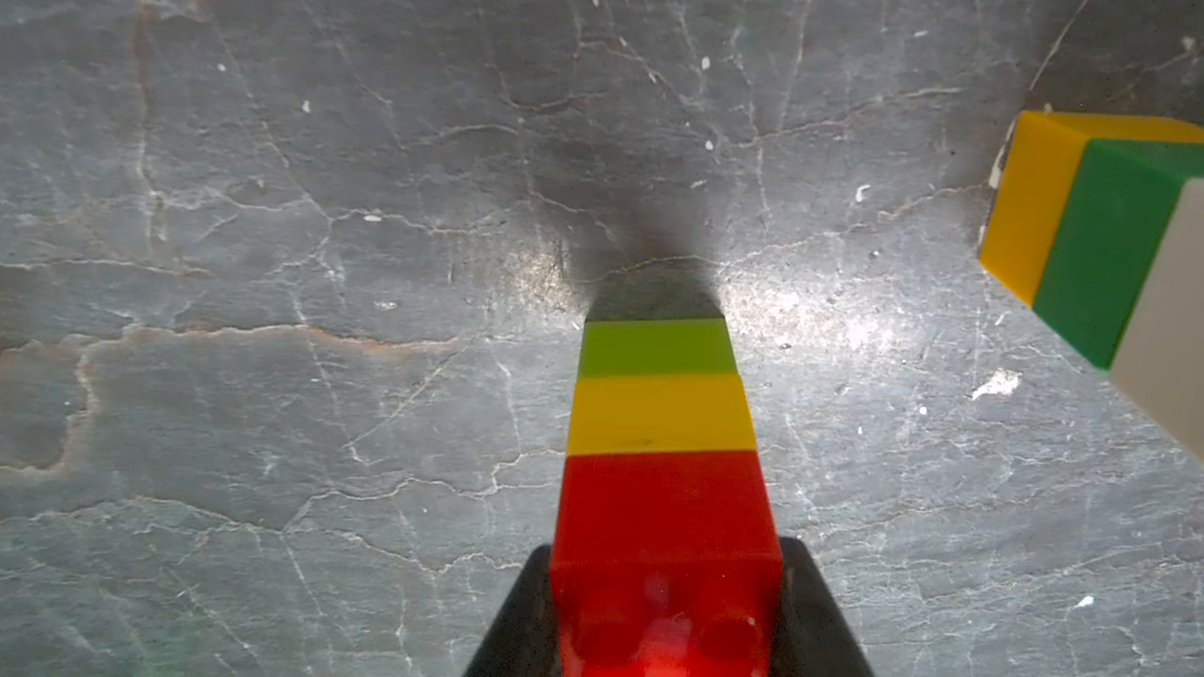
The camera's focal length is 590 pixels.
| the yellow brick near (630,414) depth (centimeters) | 10 |
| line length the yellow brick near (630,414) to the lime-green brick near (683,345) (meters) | 0.02 |
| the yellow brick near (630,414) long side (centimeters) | 3 |
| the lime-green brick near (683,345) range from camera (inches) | 5 |
